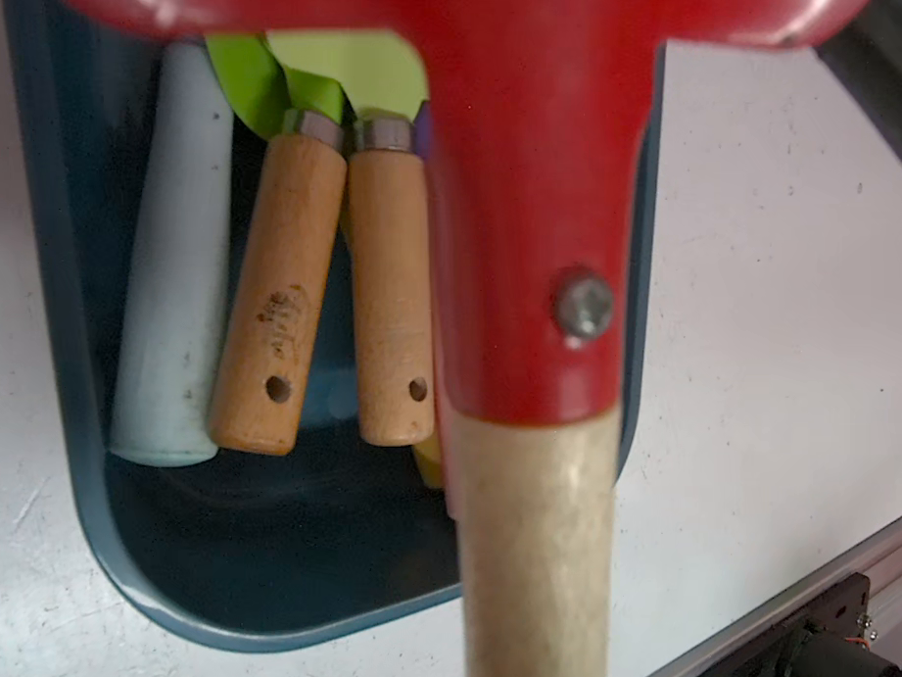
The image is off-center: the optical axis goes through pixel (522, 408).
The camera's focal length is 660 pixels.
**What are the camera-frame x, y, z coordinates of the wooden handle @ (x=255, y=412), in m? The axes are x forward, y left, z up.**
(0.165, 0.069, -0.002)

